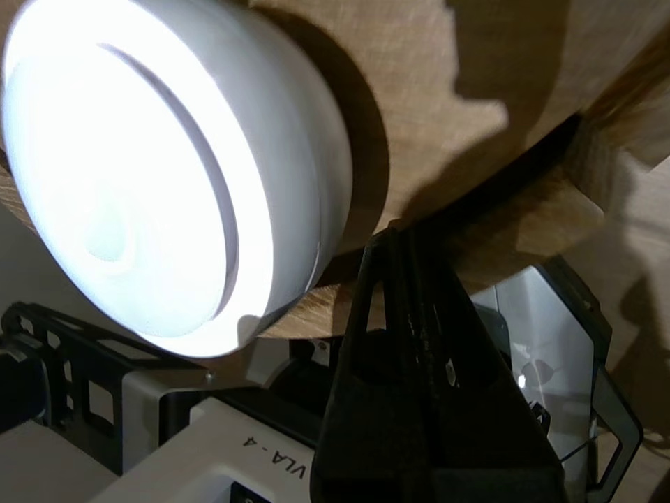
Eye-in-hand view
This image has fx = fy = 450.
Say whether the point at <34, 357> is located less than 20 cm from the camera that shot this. no
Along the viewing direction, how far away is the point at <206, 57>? 9.0 cm
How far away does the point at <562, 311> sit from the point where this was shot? 48.1 cm
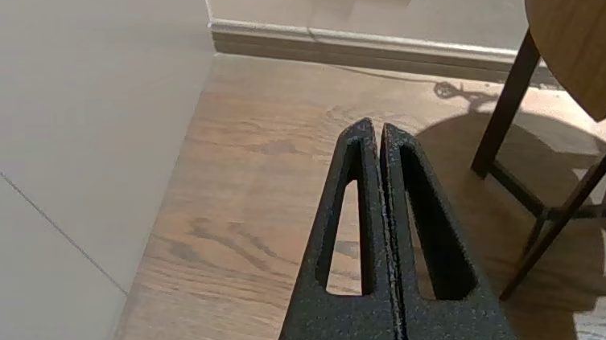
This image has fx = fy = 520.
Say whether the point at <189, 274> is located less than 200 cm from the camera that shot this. yes
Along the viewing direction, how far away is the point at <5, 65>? 56.3 cm
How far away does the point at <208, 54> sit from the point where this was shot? 118.6 cm
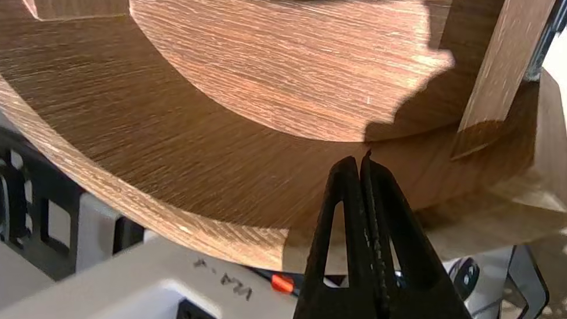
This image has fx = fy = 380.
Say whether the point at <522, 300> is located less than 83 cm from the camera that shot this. yes
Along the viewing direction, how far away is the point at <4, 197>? 46.7 cm
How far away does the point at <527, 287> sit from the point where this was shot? 47.2 cm
